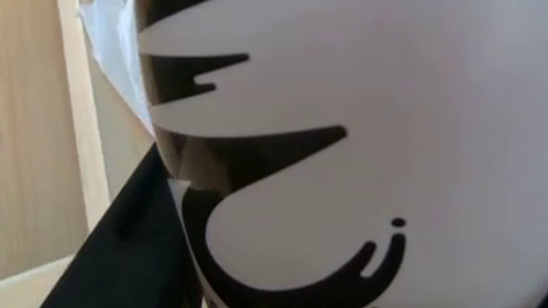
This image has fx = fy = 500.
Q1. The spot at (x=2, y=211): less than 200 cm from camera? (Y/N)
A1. Y

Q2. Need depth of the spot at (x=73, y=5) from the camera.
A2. Maybe 42 cm.

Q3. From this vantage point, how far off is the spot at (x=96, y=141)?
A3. Its depth is about 39 cm.

